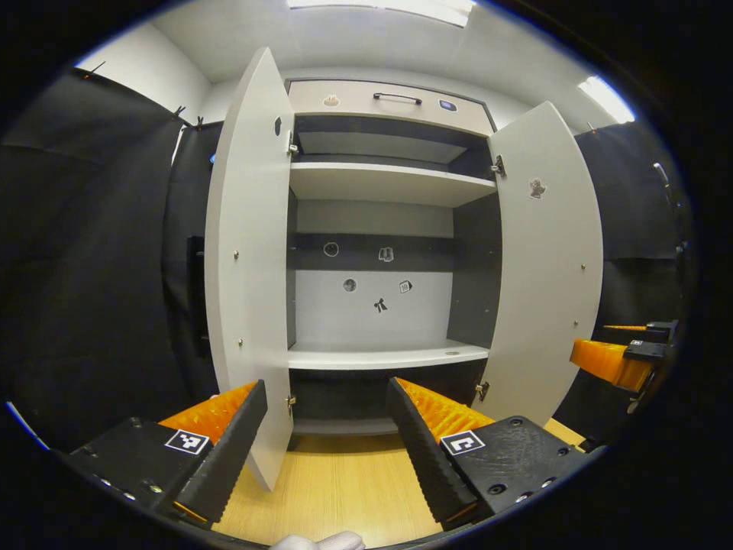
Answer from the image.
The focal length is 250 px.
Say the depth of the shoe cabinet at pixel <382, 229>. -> The camera is 63.6 centimeters from the shoe cabinet at pixel <382, 229>.
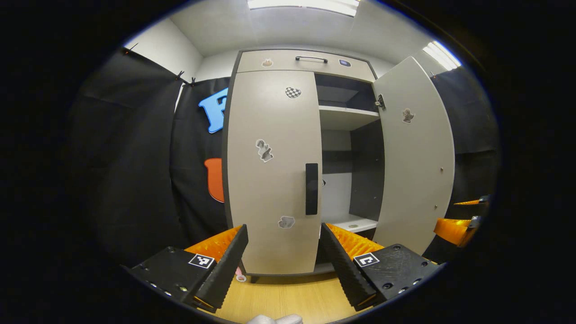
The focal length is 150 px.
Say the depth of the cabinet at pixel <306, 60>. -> The camera is 37.6 centimeters from the cabinet at pixel <306, 60>.
